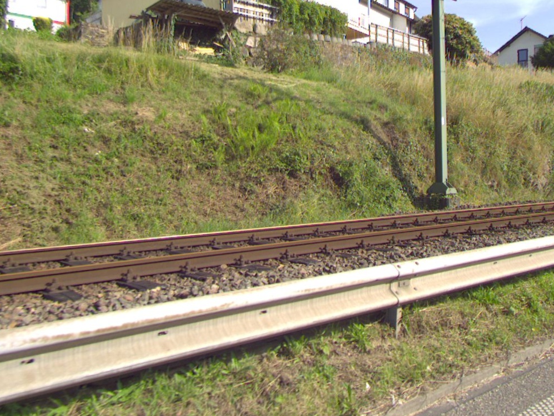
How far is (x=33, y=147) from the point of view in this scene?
1130 centimetres

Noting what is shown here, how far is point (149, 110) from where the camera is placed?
45.2 feet

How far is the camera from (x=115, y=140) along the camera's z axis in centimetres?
1252

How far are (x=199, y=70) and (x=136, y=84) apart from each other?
6.75 ft

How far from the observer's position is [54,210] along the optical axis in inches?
395

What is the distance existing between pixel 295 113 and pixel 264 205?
12.4 ft

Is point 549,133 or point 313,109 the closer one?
point 313,109

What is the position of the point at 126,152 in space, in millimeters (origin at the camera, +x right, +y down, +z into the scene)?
(-3381, -1198, 12378)

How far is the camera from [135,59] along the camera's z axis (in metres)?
15.1

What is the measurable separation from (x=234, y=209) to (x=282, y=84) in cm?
620

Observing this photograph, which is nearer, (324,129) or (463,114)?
(324,129)

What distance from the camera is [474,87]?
1973cm

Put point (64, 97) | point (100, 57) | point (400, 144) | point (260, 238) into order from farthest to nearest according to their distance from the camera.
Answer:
point (400, 144) → point (100, 57) → point (64, 97) → point (260, 238)

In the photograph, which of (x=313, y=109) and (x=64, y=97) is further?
(x=313, y=109)

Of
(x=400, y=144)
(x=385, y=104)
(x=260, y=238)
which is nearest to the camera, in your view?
(x=260, y=238)

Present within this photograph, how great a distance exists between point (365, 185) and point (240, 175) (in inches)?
127

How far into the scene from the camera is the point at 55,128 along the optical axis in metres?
12.2

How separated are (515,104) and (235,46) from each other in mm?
10681

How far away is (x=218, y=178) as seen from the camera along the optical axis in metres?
12.6

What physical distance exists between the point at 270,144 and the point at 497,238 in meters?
7.11

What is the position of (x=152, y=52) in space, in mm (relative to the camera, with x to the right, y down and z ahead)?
(-3495, -4209, 15198)

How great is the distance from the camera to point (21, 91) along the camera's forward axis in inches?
498

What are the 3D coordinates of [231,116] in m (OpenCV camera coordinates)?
(-1.19, -2.32, 14.41)
